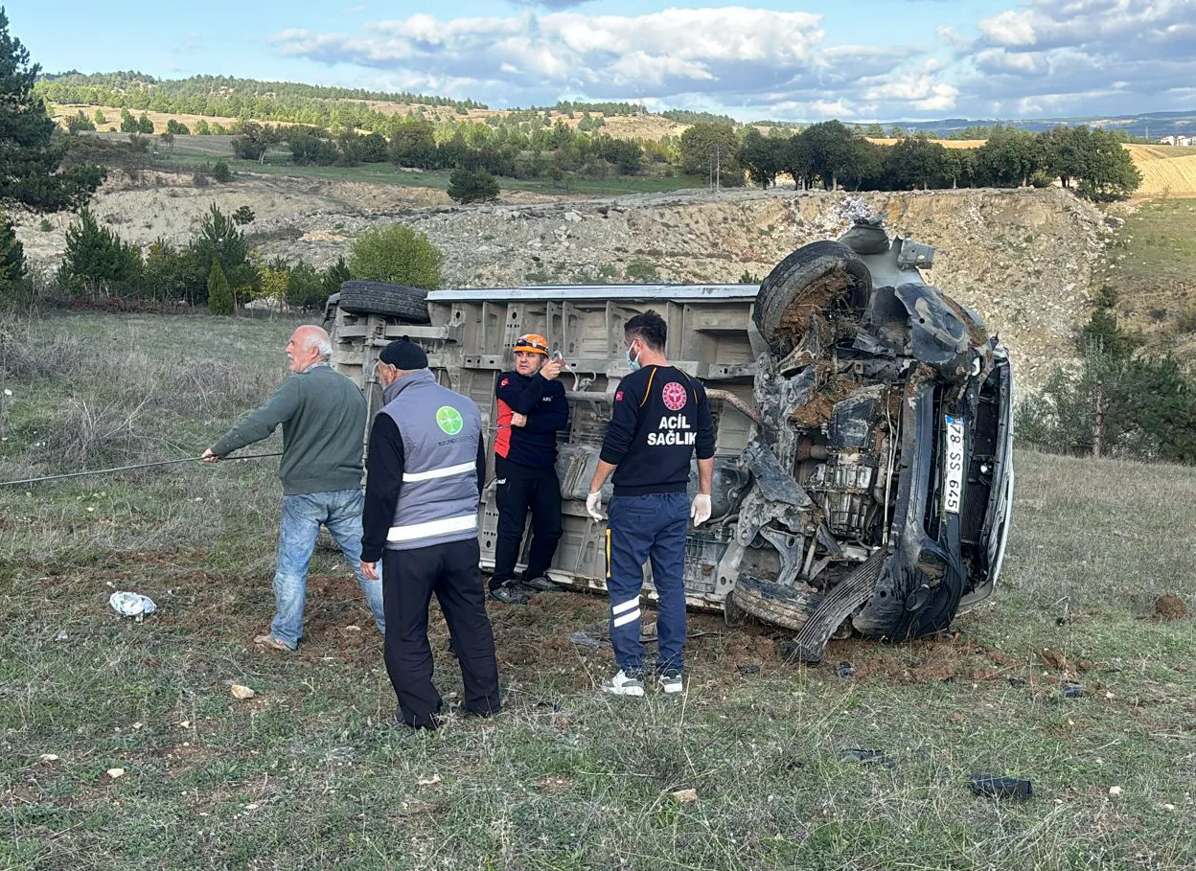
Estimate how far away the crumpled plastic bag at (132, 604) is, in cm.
652.0
